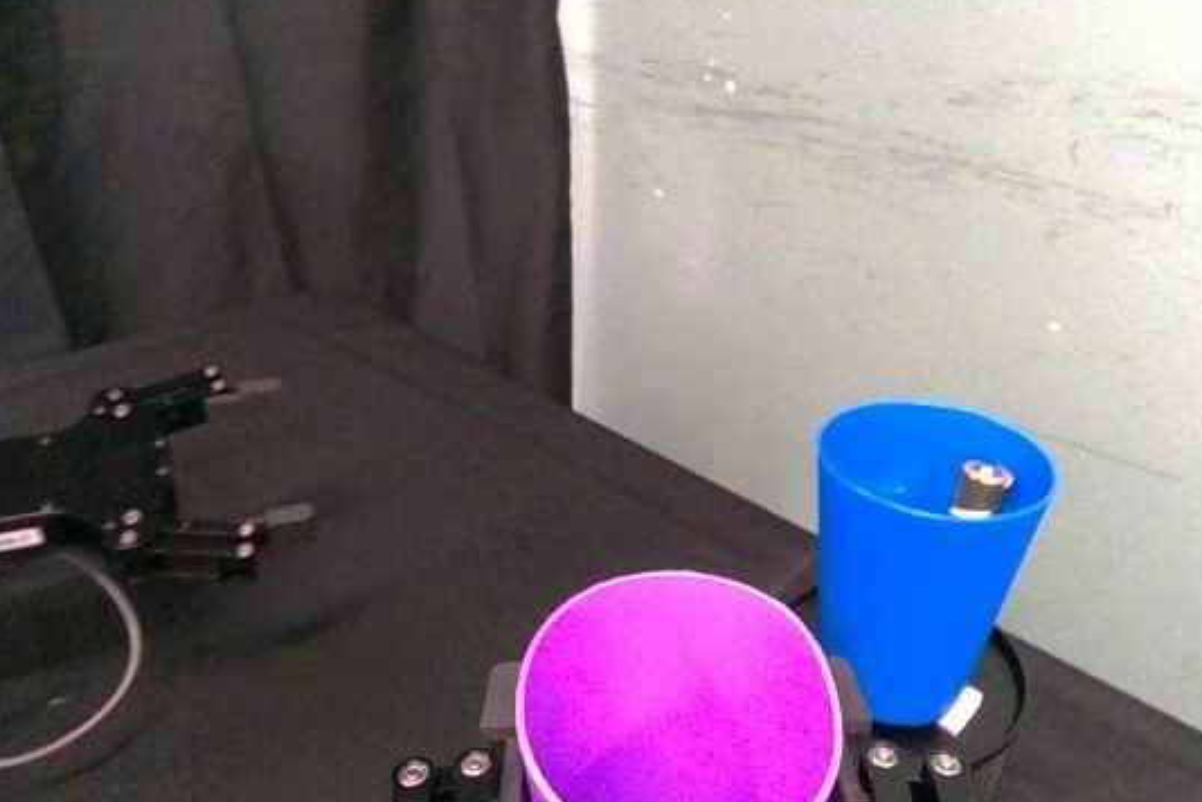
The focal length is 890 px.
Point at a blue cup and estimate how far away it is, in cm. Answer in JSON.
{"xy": [917, 575], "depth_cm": 22.8}
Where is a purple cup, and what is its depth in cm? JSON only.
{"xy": [678, 708], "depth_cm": 17.2}
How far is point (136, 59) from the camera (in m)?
0.707
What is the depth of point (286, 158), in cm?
81.1
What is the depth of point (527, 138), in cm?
90.9
